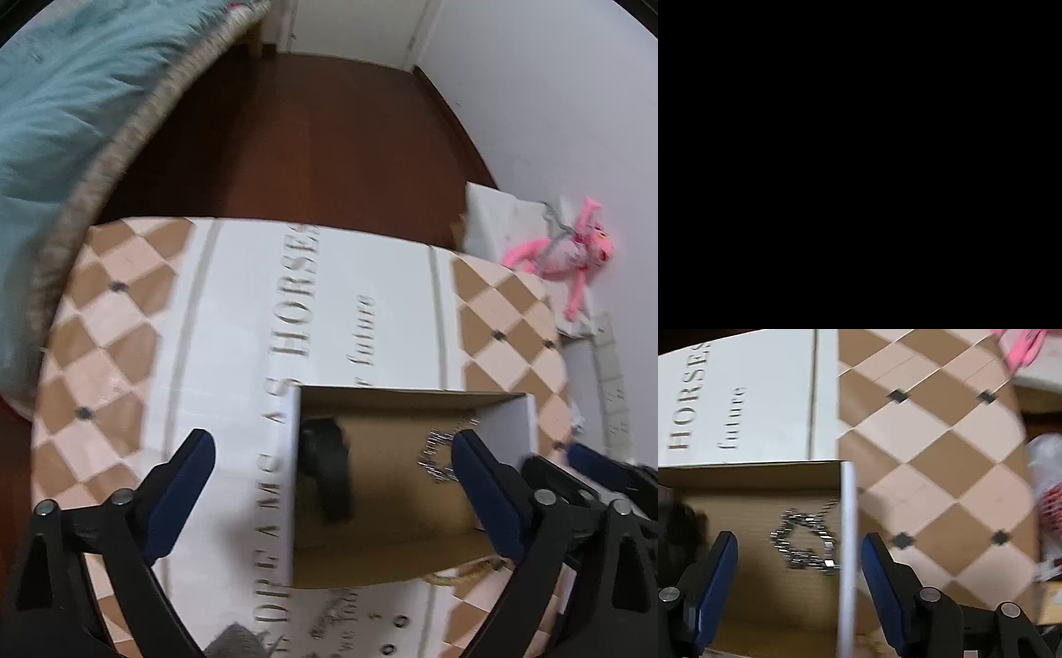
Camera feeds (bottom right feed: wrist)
1. Which one is closer up, the table at 940,438 or the open cardboard box at 847,568?
the open cardboard box
2. How much farther into the scene does pixel 662,364 lie than pixel 759,648?
10.5 centimeters
3. Of the two, pixel 988,587 and pixel 978,363, which is closest to the camera?
pixel 988,587
